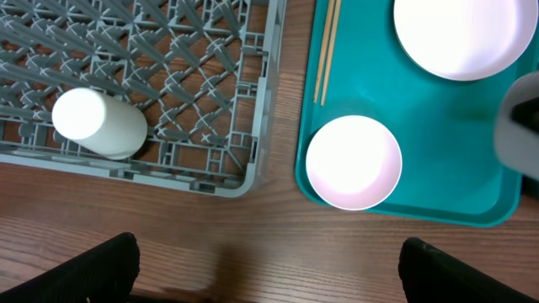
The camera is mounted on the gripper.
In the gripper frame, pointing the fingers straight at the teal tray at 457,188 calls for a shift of 26 centimeters right and 14 centimeters down.
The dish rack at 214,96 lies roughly 24 centimeters from the fingertips.
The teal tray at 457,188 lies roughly 39 centimeters from the fingertips.
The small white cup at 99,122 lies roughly 26 centimeters from the fingertips.
